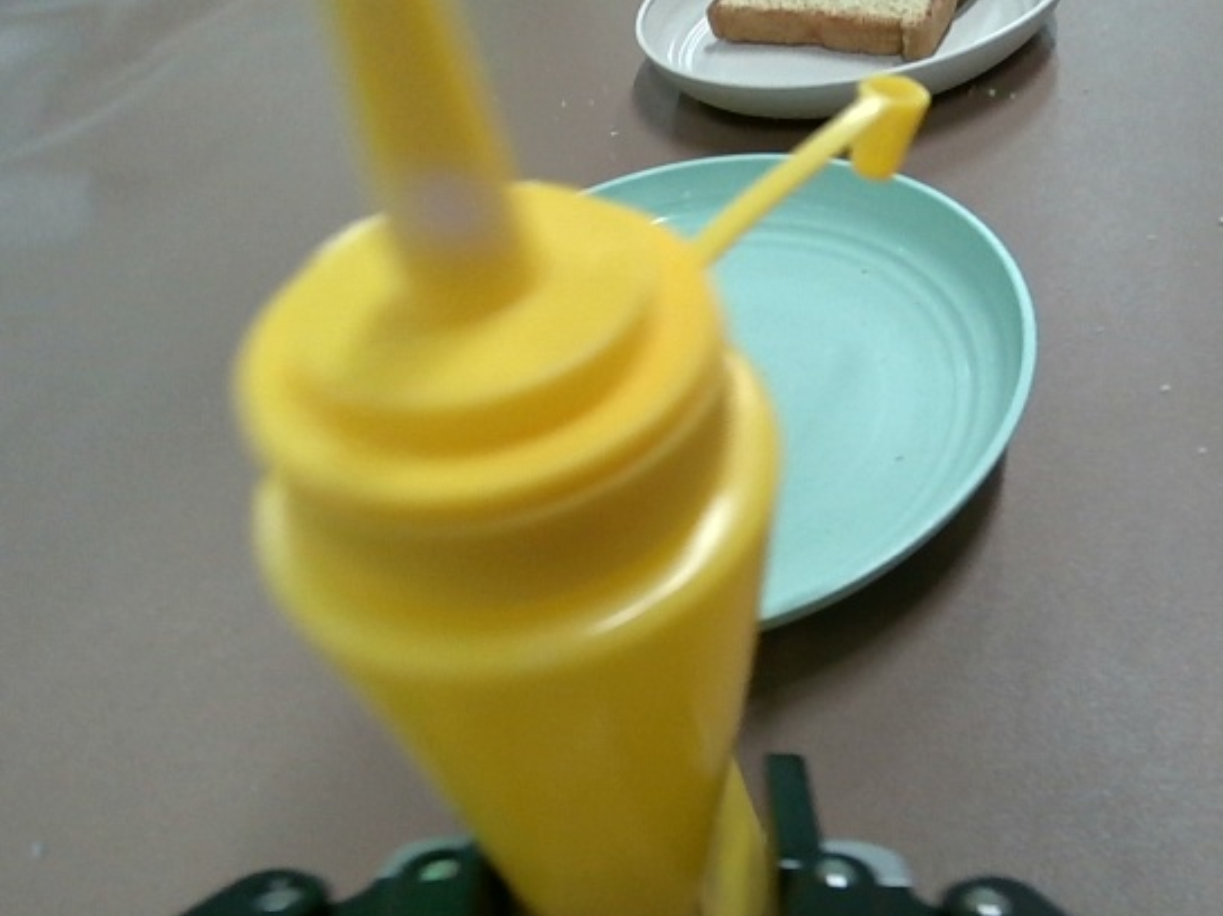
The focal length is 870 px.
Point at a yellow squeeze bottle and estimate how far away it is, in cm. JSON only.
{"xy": [509, 426], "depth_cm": 6.3}
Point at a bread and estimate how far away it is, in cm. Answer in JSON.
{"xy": [874, 1], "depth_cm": 38.0}
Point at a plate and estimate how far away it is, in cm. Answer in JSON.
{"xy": [879, 305], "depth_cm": 27.7}
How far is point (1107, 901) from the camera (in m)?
0.166
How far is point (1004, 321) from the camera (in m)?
0.244
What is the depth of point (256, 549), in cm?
27.2
